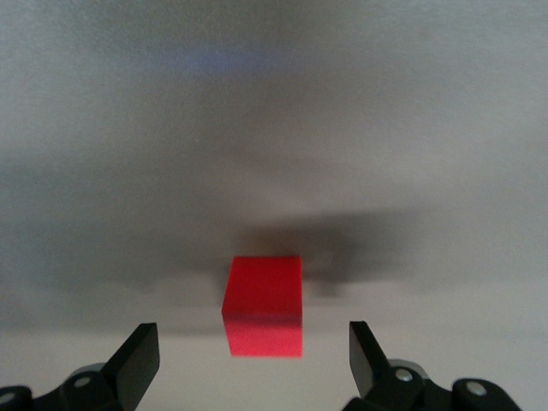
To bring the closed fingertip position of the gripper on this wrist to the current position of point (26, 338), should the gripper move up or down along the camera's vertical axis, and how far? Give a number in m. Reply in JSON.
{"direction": "down", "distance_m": 0.036}

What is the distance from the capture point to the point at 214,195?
6.29 inches

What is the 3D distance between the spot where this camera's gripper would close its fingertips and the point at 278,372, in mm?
109

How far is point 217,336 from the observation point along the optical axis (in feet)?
0.743

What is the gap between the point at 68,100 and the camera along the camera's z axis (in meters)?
0.136

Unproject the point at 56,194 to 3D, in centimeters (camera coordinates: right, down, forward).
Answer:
(-11.0, -0.6, 16.3)

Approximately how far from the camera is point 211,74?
12.8 centimetres

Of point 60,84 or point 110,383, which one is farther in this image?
point 60,84

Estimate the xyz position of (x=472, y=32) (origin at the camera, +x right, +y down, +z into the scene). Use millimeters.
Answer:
(69, -61, 115)

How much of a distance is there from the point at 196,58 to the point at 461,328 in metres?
0.218

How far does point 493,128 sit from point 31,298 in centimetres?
27.5

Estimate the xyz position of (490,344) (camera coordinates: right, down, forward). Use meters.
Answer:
(0.143, 0.092, 0.219)

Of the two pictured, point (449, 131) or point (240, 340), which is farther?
point (240, 340)

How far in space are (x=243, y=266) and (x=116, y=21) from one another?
12.0 cm

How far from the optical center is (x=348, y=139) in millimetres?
140

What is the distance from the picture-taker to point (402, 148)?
5.58 inches

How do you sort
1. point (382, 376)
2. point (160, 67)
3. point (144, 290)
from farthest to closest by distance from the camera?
point (144, 290)
point (160, 67)
point (382, 376)

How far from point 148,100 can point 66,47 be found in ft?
0.111

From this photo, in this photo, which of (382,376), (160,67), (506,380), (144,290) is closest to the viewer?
(382,376)

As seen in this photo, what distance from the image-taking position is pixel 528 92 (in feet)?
0.414

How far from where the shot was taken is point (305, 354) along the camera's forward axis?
23.4 centimetres

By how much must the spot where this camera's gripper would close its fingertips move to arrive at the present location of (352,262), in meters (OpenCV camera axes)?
(0.052, -0.029, 0.017)

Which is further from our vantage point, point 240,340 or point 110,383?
point 240,340

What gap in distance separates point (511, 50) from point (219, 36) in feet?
0.346

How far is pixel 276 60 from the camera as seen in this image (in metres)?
0.124

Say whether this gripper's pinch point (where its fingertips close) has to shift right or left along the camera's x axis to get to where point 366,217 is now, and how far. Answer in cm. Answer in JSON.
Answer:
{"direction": "right", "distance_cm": 5.5}

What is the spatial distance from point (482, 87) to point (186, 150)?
12.3cm
